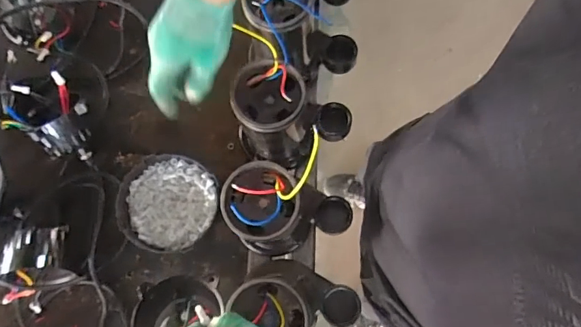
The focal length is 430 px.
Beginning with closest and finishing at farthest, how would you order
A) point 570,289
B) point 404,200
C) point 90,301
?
point 570,289
point 404,200
point 90,301

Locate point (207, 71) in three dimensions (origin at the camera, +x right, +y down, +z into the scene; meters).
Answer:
(-0.086, -0.095, 0.446)

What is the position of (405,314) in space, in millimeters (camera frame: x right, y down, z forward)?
(116, 153, 434)

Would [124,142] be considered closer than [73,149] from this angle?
No

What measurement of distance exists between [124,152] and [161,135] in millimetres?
65

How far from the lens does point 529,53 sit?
0.841 ft

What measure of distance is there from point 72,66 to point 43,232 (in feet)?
0.93

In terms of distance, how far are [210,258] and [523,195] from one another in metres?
0.49

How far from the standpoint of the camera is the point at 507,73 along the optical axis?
0.27 m

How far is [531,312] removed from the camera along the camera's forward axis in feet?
0.79

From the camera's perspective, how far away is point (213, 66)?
0.44 m

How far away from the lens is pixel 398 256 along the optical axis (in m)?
0.41

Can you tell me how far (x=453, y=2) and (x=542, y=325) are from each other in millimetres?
1009

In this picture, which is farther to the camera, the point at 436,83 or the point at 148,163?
the point at 436,83

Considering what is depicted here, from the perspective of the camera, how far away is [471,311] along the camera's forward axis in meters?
0.30

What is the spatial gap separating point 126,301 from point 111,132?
10.61 inches

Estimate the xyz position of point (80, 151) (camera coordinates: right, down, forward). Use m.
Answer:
(-0.316, -0.018, 0.643)

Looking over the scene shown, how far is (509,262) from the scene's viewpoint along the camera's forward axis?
0.26 metres

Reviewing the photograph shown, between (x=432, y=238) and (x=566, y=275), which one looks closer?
(x=566, y=275)

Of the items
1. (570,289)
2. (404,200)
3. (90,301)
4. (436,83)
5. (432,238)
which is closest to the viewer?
(570,289)

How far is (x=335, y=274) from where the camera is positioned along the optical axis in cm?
127.6

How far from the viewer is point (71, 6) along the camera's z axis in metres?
0.70

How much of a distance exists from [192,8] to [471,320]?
349mm
